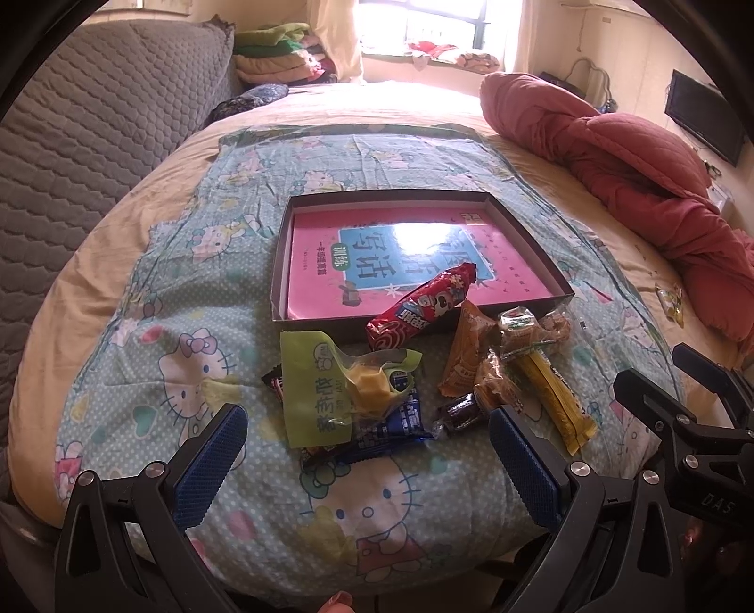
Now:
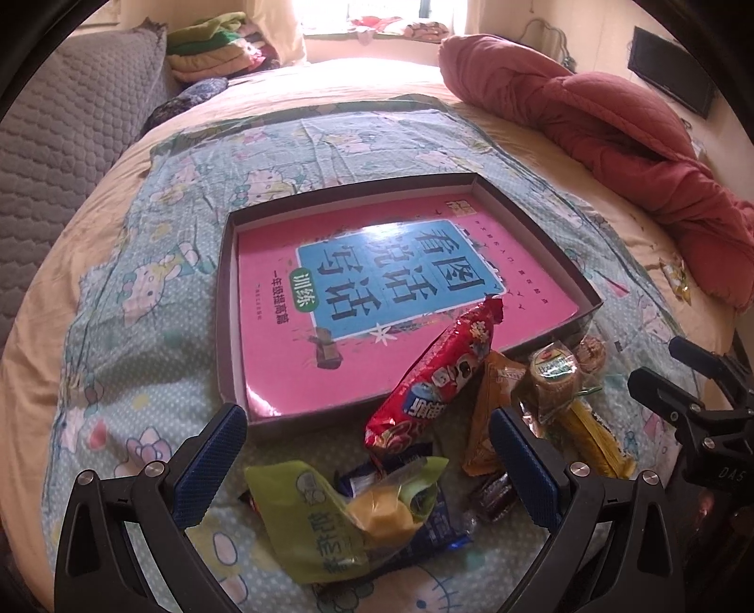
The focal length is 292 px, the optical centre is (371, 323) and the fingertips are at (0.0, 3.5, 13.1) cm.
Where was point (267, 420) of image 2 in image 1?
[298, 319]
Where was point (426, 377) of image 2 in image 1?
[414, 299]
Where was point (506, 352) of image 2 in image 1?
[480, 306]
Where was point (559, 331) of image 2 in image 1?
[530, 304]
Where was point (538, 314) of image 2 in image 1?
[518, 296]
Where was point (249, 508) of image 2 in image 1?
[269, 388]
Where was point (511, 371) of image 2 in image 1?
[481, 319]
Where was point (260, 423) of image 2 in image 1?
[292, 320]
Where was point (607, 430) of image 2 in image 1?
[566, 385]
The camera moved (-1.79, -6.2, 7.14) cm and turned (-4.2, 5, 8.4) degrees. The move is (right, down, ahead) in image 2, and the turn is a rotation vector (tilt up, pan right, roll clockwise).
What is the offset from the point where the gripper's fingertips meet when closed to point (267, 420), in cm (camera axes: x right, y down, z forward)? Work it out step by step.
In image 1: (298, 319)
Lens distortion: too large to triangulate
Depth by eye ≈ 14.3 cm
Right of the camera ≈ -5.6 cm
Down from the camera ≈ 5.2 cm
Offset = (right, down, depth) - fingertips = (-5.6, 5.2, 14.3) - (0.0, 3.5, 13.1) = (-5.6, 1.7, 1.2) cm
Between the fingers? no
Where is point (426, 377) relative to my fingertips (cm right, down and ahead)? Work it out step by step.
In image 1: (414, 299)
Lens distortion: small
Without the rotation = (414, 299) rotated by (4.2, -5, -8.4) degrees = (383, 273)
Disparity in y = 273 - 377 = -104 px
Pixels from centre = 273 - 323 = -50 px
Depth = (focal length × move down - pixels from centre × move ahead) / disparity = (292 × (-6.2) - (-50) × 7.14) / (-104) = (-1810.4 - (-357)) / (-104) = -1453.4 / (-104) = 14.0 cm
Right of the camera ≈ 2.7 cm
Down from the camera ≈ 2.7 cm
Offset = (right, down, depth) - fingertips = (2.7, 2.7, 14.0) - (0.0, 3.5, 13.1) = (2.7, -0.8, 0.9) cm
Between the fingers? maybe
